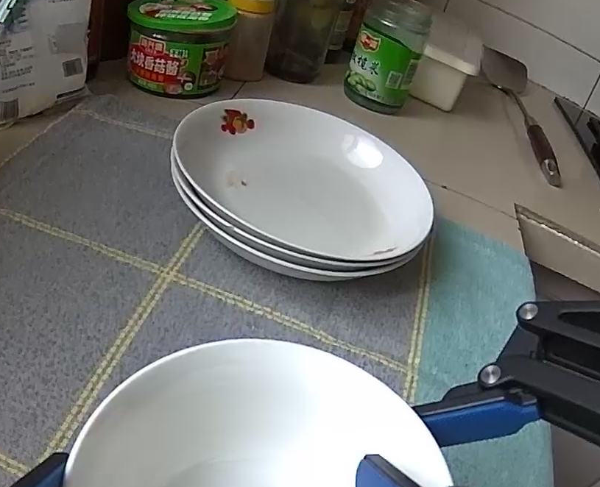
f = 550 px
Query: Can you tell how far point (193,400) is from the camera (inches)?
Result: I'd estimate 6.1 inches.
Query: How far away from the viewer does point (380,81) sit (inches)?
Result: About 22.3 inches from the camera.
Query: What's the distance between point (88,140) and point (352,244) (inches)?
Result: roughly 8.7 inches
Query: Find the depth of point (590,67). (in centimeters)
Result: The depth is 91.7 centimeters.
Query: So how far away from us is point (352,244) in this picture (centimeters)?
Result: The camera is 36.4 centimeters from point (352,244).
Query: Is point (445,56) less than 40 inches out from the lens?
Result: yes
